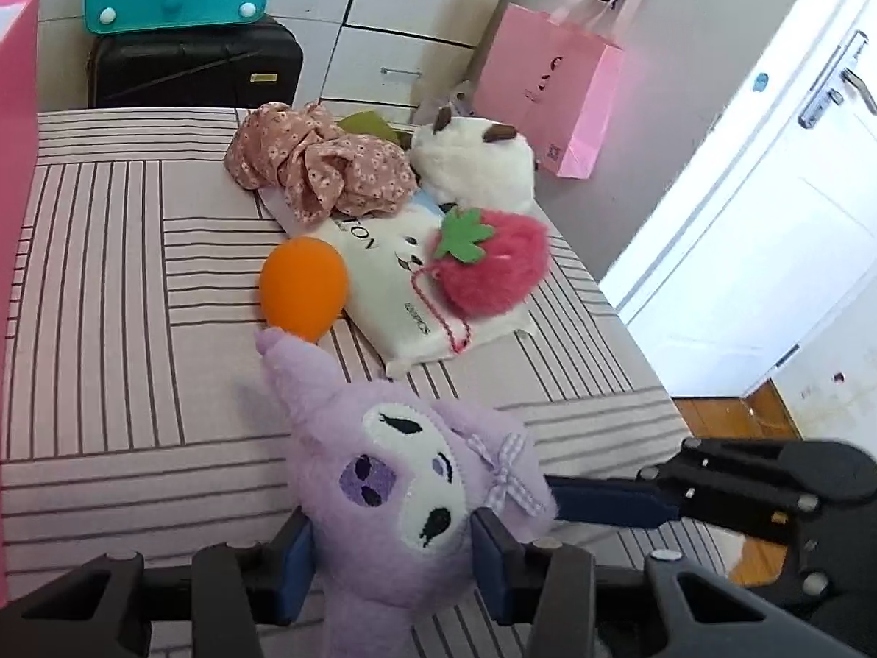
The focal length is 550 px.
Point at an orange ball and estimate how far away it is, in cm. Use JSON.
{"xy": [304, 289], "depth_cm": 22.6}
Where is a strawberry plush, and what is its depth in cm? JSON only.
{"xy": [494, 267], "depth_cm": 24.1}
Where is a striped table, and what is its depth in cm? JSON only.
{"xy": [129, 352], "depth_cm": 21.3}
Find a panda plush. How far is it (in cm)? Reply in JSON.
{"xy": [479, 160], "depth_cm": 29.5}
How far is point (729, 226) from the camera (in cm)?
82.9
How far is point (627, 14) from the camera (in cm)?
71.3
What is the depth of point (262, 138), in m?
0.257
